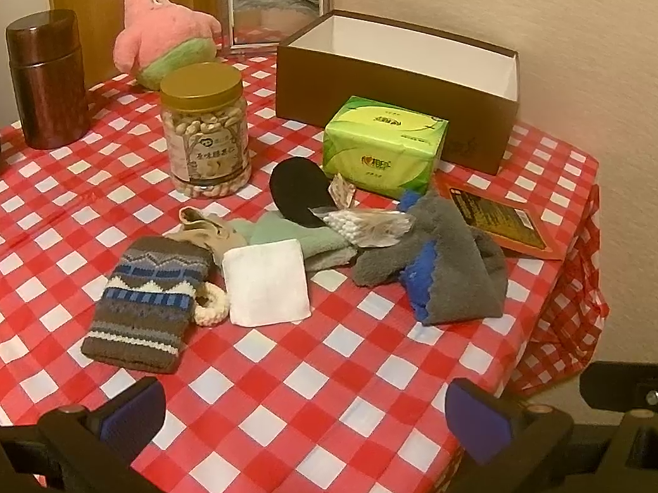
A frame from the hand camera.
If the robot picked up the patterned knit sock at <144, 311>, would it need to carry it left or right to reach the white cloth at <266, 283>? Right.
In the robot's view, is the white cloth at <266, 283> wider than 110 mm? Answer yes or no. No.
